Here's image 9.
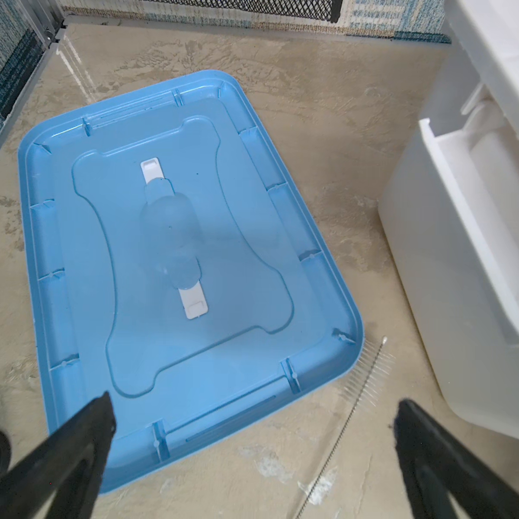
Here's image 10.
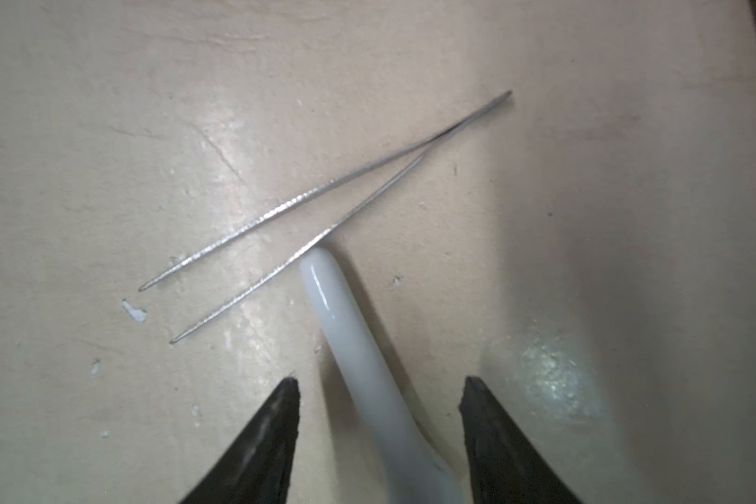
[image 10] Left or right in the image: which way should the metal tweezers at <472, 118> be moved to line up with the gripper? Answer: left
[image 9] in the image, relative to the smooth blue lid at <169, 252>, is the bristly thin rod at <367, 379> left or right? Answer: right
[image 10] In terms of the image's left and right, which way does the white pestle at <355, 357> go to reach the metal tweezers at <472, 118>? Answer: right
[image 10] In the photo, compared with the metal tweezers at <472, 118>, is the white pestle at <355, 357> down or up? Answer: down
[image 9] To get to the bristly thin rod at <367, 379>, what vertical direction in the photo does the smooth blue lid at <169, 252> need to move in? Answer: down
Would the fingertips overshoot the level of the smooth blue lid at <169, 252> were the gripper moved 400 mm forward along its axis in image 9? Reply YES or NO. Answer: YES
